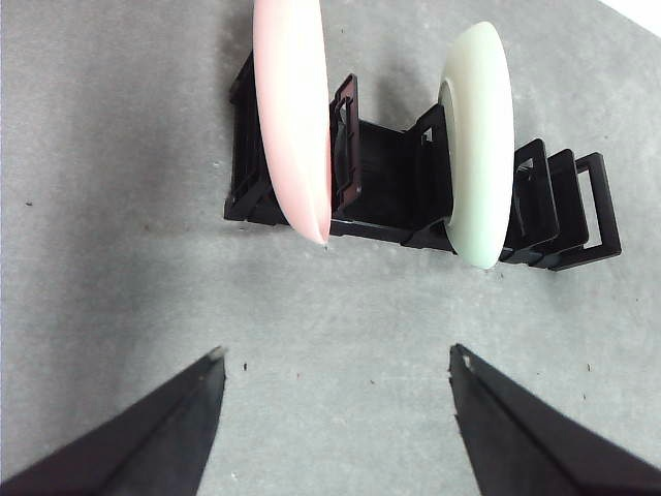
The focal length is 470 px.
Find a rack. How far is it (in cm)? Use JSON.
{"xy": [414, 195], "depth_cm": 45.0}
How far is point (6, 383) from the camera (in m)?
0.276
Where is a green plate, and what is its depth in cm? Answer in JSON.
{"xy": [477, 141], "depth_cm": 32.1}
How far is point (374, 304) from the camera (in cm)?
41.5
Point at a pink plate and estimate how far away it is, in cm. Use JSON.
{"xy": [295, 113], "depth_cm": 25.1}
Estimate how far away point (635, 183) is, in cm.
69.2
